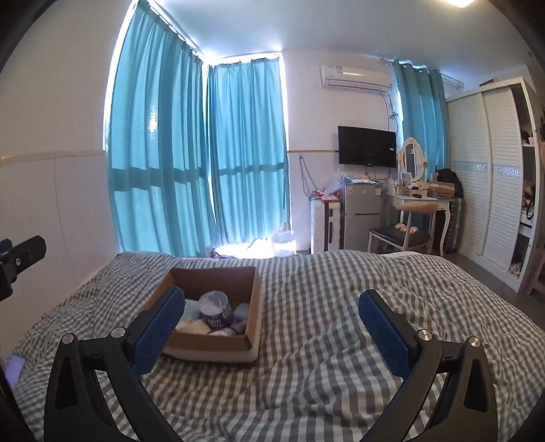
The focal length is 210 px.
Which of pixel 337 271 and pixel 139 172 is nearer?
pixel 337 271

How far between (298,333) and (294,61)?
271.1 cm

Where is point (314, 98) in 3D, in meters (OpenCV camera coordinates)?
(0.484, -1.495, 2.044)

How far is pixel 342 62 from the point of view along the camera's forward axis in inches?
73.54

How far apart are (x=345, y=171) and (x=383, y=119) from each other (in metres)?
0.85

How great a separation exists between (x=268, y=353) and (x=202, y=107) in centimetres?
250.8

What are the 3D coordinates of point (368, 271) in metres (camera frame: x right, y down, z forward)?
(0.232, 0.104, 0.466)

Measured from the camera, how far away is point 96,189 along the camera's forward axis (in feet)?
2.49

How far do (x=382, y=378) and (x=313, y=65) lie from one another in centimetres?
277.5

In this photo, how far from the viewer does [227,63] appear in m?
2.03

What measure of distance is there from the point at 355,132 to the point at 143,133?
207.2cm

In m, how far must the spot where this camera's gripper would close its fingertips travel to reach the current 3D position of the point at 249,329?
0.22

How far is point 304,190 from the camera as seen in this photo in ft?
7.82

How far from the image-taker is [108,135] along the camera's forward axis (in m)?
0.87

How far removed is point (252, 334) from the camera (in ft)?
1.06

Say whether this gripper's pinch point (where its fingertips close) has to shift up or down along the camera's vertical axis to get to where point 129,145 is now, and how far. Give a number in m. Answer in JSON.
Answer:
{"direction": "up", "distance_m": 0.594}

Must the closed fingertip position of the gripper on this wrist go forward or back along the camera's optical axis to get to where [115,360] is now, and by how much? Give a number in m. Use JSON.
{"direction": "back", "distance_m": 0.082}

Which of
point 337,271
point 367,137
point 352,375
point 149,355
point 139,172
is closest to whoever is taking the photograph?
point 149,355

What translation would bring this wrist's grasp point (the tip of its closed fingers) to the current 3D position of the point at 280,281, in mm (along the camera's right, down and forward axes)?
(22, 103, 421)

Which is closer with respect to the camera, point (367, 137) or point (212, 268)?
point (212, 268)

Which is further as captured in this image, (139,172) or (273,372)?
(139,172)

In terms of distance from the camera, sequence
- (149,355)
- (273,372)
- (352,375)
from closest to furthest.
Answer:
(149,355), (352,375), (273,372)

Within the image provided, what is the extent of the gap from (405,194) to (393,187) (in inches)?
6.92

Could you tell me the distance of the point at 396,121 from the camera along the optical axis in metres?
2.00

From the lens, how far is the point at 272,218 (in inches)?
100.03

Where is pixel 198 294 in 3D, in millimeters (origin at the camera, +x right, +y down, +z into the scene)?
(-191, 169, 500)

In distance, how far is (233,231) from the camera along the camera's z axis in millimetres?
2574
